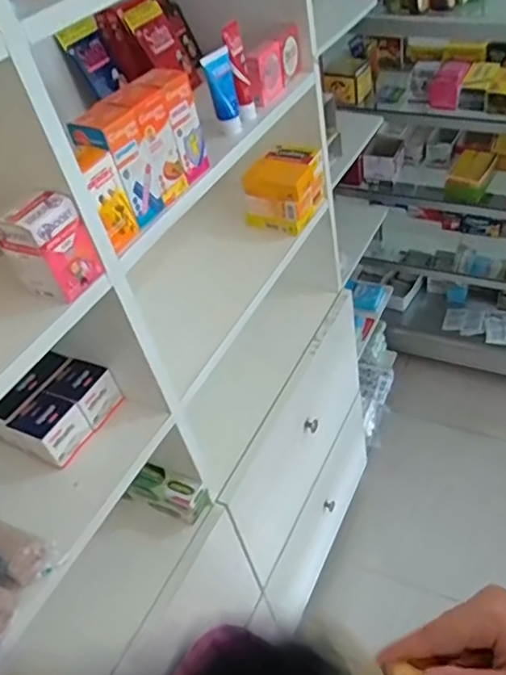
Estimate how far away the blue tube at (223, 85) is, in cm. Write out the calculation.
Endpoints: (212, 52), (235, 135)
True size ≈ 10.7 cm
Size in the image = √((235 - 212)² + (135 - 52)²) = 86 px
Focal length ≈ 590 px
Depth = focal length × true size / size in the image = 590 × 10.7 / 86 = 73.4 cm
